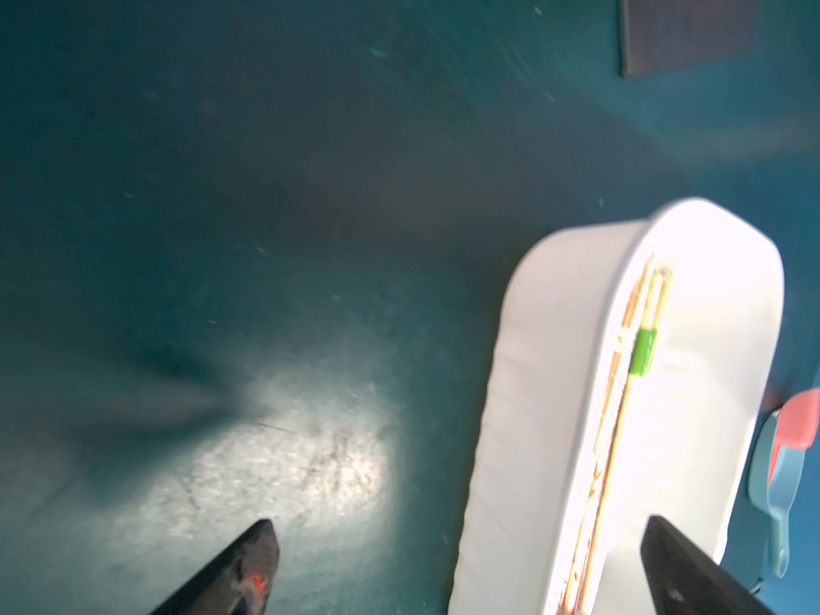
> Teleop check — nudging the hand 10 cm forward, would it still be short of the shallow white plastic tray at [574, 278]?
no
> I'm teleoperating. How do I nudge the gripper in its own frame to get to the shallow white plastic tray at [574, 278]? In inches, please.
1.5 in right, then 1.5 in up, then 2.1 in forward
